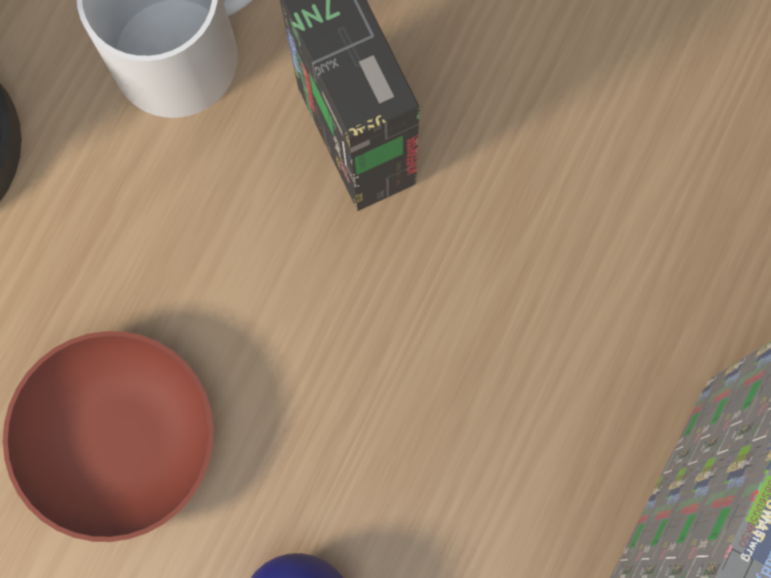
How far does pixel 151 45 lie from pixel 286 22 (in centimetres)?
16.0

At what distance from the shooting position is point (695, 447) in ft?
2.667

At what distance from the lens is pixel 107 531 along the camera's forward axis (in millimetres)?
865

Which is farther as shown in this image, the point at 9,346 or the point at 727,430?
the point at 9,346

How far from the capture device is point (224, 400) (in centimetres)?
90.4

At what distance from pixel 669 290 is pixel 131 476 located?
35.6cm

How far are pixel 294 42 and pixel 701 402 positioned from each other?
1.071 ft

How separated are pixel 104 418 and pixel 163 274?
0.321ft

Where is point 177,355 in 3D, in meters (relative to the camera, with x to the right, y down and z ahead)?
(-0.126, 0.040, 0.872)

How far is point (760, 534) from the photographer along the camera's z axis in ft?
1.949

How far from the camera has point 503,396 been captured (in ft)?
2.962

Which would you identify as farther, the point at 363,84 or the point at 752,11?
the point at 752,11

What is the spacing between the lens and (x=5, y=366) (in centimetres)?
90.9

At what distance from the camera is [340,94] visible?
0.773 m

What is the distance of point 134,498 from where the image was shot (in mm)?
887

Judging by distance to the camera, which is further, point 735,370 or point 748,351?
point 748,351

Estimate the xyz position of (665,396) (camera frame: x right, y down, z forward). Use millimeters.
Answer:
(174, 67, 902)
